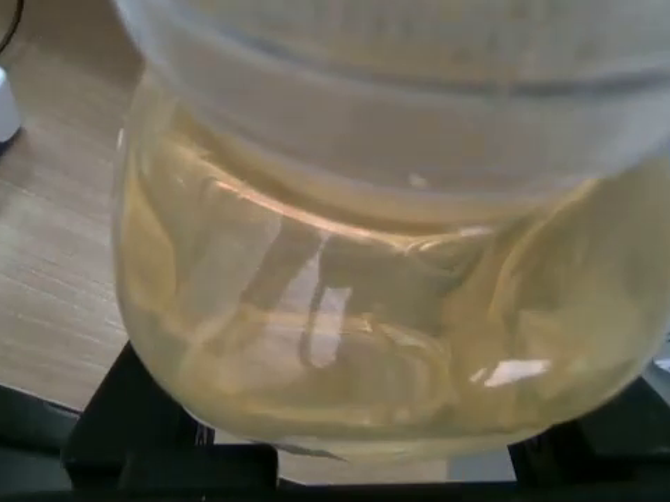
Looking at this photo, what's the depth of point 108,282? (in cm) 35.9 cm
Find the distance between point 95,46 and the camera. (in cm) 41.9 cm
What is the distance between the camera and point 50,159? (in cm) 36.7 cm
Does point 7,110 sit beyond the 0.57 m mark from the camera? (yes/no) no
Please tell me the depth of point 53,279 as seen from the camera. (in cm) 34.1 cm
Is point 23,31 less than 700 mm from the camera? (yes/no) yes
